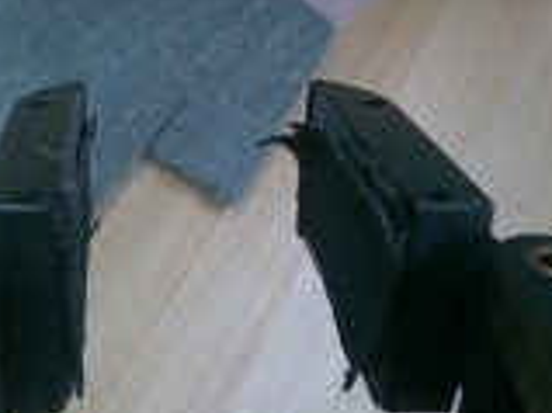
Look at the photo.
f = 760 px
Relative to the camera, the surface at [67, 71] sits at a depth of 211 mm.
The distance separating the surface at [144, 192] and the surface at [26, 310] is roughly 132 mm.
Going straight from the surface at [279, 109] to the surface at [355, 109] covers 131 mm.
The distance between the lens and the surface at [26, 310] is 79 mm.
The photo places the surface at [151, 376] at a depth of 196 mm.
